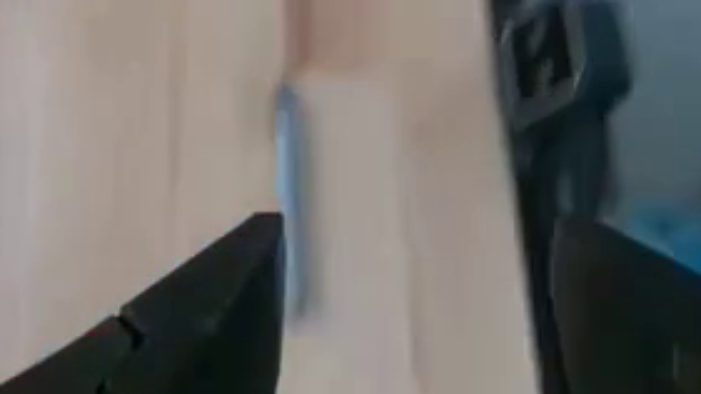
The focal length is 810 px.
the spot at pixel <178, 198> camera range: 29cm
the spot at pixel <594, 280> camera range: 9cm
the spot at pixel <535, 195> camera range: 34cm
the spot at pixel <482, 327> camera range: 32cm
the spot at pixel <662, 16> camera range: 164cm
